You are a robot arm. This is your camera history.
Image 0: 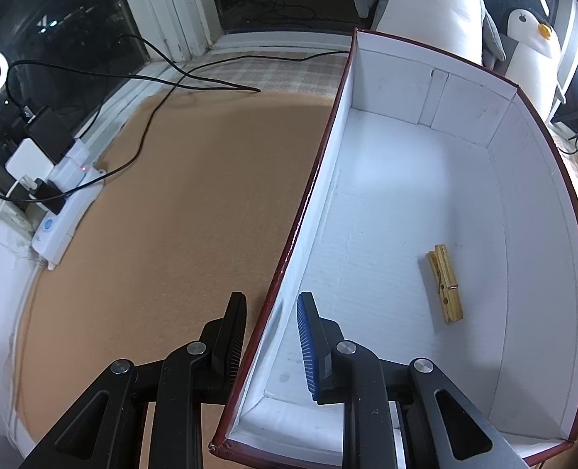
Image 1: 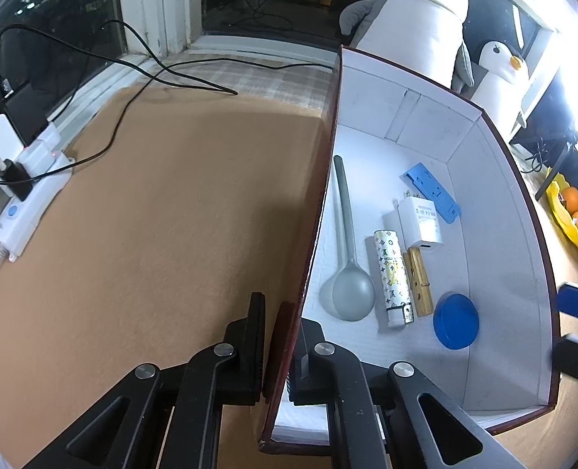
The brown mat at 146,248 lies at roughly 0.18 m from the camera.
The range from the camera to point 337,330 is 0.17 m.
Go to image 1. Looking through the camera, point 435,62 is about 0.24 m away.
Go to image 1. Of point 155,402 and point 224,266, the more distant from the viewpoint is point 224,266.
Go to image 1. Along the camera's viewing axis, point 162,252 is 0.18 m out.
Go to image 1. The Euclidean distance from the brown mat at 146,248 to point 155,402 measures 0.15 m.
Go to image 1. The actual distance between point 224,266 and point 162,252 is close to 0.05 m.
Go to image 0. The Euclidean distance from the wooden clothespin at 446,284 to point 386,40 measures 0.22 m.
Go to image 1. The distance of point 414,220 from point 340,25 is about 0.32 m.
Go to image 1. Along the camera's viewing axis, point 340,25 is 0.29 m out.
